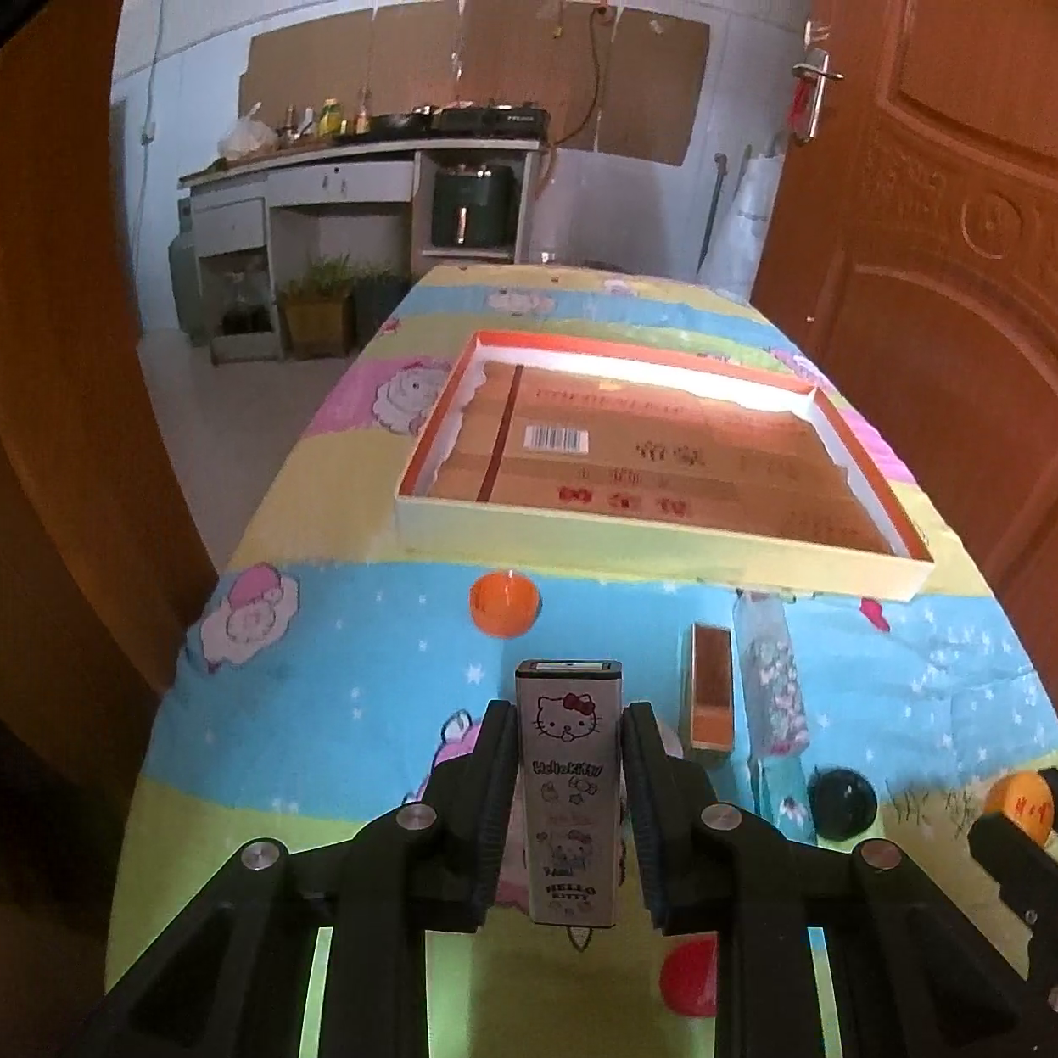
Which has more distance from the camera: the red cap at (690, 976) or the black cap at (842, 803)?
The black cap is further.

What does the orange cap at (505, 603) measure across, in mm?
Best guess: 32 mm.

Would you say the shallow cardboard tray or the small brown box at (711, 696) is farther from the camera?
Probably the shallow cardboard tray.

